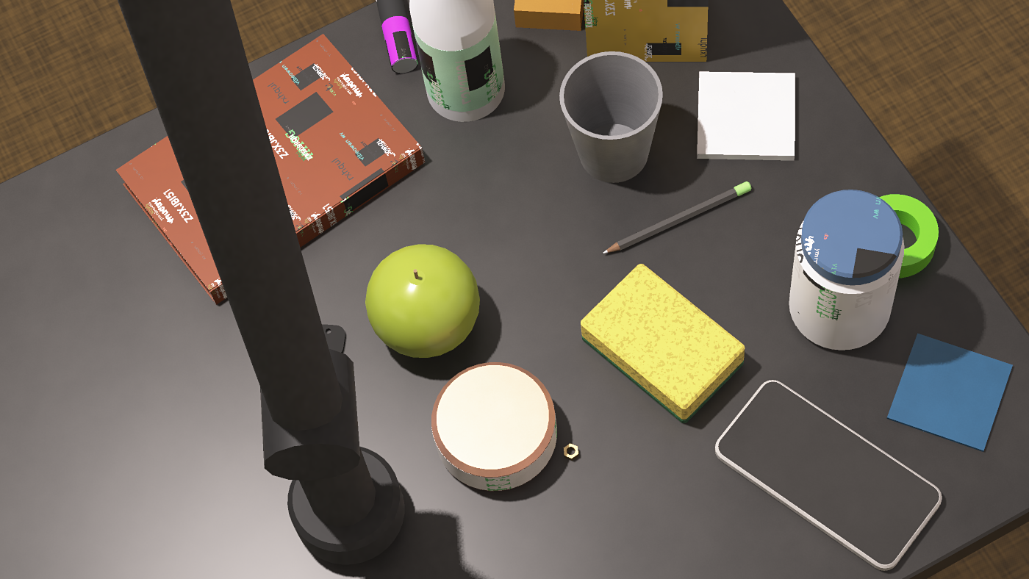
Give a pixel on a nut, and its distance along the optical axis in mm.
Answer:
(570,447), 1403 mm

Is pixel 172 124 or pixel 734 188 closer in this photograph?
pixel 172 124

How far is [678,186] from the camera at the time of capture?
58.74 inches

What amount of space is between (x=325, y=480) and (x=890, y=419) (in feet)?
1.306

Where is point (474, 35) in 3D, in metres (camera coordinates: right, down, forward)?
(-0.028, -0.179, 1.433)

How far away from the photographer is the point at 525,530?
1382 millimetres

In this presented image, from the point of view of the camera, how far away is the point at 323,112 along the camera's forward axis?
1.515 m

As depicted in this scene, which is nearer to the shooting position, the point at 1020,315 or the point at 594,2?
the point at 594,2

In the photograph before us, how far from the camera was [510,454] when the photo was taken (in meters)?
1.370

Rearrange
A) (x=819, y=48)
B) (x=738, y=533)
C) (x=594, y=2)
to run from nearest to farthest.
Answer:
(x=738, y=533) < (x=594, y=2) < (x=819, y=48)

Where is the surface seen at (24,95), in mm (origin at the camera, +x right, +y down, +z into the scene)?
(-622, -247, 2577)

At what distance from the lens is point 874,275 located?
1.327 m

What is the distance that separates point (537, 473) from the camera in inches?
54.86

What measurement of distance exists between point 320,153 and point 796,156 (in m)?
0.352

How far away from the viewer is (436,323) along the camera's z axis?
54.68 inches

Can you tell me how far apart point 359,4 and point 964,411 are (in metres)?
1.385

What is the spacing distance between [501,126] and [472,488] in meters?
0.290

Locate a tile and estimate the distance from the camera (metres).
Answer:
[746, 116], 1.506 metres

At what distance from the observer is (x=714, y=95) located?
1.516 metres
